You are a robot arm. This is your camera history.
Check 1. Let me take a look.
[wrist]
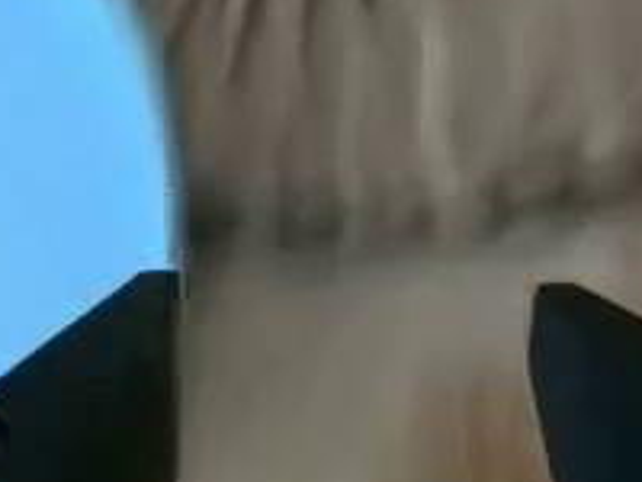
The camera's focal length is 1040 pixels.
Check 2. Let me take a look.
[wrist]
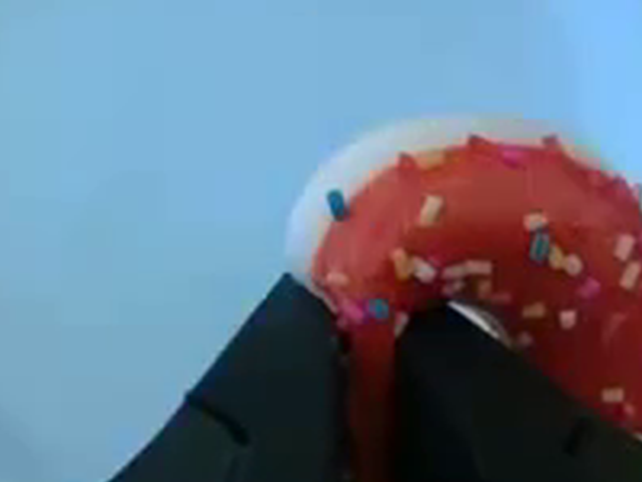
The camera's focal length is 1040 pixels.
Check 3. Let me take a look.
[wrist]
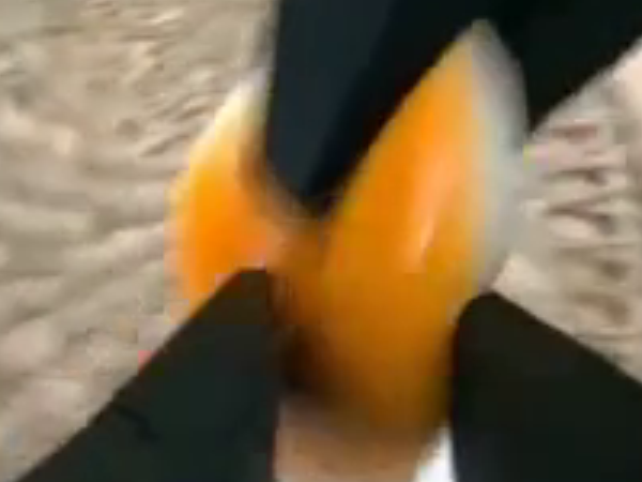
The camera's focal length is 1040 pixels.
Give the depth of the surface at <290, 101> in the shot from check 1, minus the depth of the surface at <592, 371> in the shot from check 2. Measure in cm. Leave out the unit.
10.5
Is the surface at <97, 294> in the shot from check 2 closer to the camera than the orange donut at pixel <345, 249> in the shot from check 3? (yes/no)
no
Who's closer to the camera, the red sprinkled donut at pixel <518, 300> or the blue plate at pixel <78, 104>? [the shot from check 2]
red sprinkled donut
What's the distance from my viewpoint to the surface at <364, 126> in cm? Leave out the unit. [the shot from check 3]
10.2
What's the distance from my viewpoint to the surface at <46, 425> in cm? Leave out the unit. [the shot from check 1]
7.2
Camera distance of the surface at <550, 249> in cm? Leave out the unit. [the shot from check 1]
18.9
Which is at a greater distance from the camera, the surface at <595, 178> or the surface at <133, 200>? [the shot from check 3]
surface at <595, 178>
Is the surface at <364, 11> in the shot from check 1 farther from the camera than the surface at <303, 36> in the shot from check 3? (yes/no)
yes
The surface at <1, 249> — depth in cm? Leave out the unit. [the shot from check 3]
24.7
